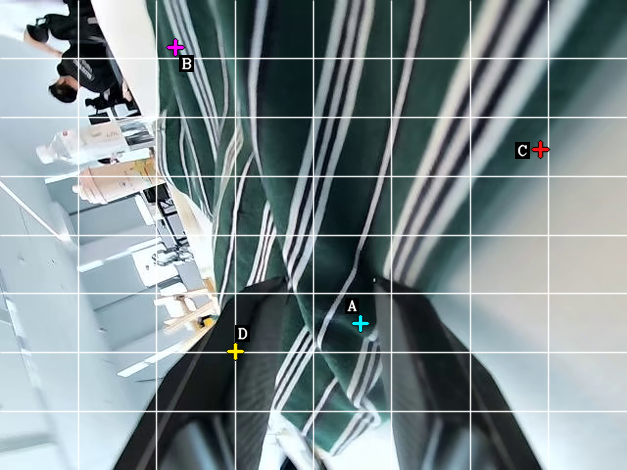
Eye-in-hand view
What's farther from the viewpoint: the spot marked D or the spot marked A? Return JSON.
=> {"value": "spot marked A"}
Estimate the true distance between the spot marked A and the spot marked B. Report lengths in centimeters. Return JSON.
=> {"value_cm": 16.7}
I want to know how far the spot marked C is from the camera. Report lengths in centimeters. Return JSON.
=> {"value_cm": 5.4}
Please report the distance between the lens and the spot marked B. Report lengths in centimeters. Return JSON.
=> {"value_cm": 15.4}
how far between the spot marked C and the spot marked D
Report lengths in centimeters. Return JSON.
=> {"value_cm": 7.1}
